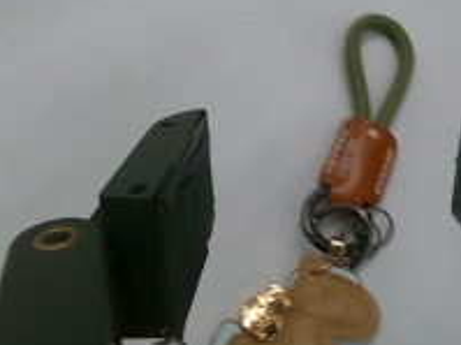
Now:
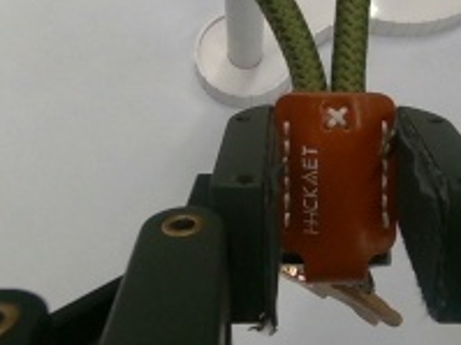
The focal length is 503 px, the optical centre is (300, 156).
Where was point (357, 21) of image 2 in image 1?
moved
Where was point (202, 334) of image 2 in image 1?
on the gripper
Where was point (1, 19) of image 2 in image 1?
out of view
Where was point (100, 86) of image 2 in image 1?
out of view
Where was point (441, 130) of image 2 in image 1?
on the gripper
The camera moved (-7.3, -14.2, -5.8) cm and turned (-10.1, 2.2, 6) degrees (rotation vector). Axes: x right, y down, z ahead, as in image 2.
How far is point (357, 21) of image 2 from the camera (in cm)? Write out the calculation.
In image 1: it moved, so can't triangulate
Depth by eye ≈ 10.2 cm
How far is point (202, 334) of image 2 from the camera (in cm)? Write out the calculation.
In image 1: it moves with the camera, so can't triangulate
Depth by eye ≈ 5.5 cm
